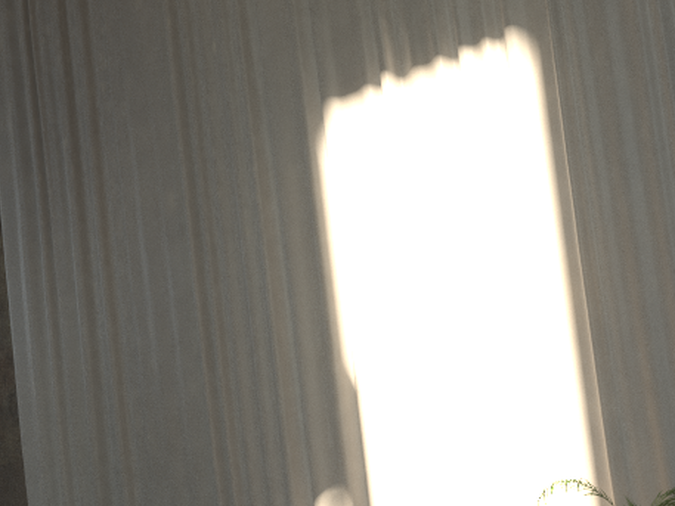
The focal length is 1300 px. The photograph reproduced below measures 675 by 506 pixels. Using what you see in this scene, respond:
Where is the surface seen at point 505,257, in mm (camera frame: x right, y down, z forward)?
(1121, 40, 8781)

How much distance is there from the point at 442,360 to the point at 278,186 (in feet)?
6.58

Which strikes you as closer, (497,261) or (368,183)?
(497,261)

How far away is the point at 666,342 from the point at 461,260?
1.60 m

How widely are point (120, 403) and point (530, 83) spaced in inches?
182

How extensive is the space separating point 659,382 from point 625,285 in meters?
0.66

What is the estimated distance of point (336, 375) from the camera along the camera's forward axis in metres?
9.61

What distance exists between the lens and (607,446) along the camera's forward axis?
8.07 m

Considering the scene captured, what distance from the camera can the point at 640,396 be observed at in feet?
26.5

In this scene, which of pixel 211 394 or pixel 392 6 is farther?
pixel 211 394

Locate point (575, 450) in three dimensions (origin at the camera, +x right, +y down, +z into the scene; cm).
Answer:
(152, 127, 828)

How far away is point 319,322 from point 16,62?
15.1 feet

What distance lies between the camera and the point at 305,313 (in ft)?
32.4

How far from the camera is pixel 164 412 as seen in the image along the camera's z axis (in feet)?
35.4

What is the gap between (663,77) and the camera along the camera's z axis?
8161 millimetres

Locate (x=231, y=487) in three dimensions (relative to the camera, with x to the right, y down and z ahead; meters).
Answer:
(-0.85, 1.87, 10.21)

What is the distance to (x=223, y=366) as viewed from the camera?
10.4 m

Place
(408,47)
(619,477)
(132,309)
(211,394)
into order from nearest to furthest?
(619,477), (408,47), (211,394), (132,309)

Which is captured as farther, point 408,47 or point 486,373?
point 408,47

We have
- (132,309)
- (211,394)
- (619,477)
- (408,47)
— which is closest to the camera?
(619,477)

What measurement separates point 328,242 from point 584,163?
7.09ft

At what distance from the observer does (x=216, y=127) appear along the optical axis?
10.7m

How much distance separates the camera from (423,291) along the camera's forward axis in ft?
30.2
